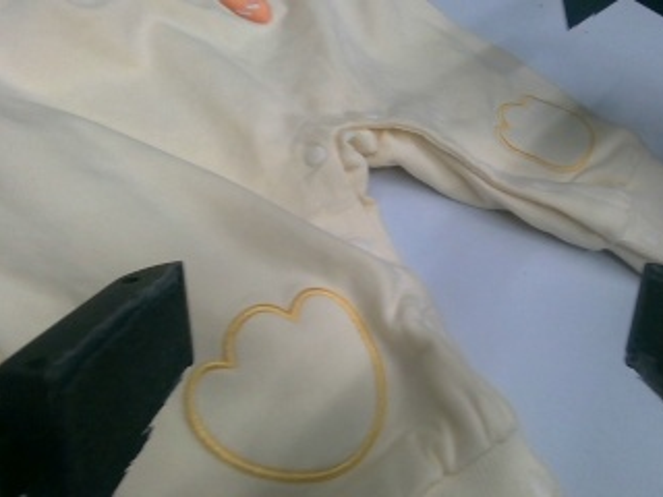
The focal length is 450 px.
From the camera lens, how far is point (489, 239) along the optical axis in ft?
0.70

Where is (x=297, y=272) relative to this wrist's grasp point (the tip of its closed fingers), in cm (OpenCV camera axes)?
(-3.2, 0.1, 6.0)

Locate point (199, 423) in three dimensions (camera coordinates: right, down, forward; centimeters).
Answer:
(-4.1, 5.5, 14.5)

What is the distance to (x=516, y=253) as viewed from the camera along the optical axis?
0.21m

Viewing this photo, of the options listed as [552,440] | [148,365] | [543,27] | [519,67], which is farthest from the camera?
[543,27]

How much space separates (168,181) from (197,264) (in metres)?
0.04

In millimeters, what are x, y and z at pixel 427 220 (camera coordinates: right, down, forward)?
(46, -13, 213)

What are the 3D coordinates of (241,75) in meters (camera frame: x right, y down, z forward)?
(-0.045, -0.087, 0.230)

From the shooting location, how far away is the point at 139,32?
8.98 inches

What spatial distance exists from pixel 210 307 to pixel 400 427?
0.08 metres

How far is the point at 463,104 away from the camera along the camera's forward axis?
259mm

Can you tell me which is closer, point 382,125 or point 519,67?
point 382,125

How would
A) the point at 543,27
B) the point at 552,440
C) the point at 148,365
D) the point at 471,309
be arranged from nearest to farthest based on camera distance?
1. the point at 148,365
2. the point at 552,440
3. the point at 471,309
4. the point at 543,27

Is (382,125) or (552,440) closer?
(552,440)

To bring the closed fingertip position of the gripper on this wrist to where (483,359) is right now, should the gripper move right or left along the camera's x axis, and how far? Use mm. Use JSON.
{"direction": "right", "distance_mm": 43}

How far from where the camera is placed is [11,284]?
16.1 centimetres

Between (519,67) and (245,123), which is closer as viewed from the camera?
(245,123)

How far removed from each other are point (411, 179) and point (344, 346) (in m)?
0.10

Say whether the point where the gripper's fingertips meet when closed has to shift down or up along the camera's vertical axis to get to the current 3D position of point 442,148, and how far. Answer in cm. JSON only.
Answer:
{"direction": "up", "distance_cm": 5.6}

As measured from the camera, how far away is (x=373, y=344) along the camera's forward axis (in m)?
0.16

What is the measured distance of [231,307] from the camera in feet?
0.53

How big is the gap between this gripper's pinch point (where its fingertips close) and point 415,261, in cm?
8.8

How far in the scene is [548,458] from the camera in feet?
0.53

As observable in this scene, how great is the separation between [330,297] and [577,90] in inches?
10.21

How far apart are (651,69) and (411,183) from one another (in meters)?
0.28

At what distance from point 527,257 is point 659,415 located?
0.284 feet

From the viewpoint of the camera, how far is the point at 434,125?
0.751 ft
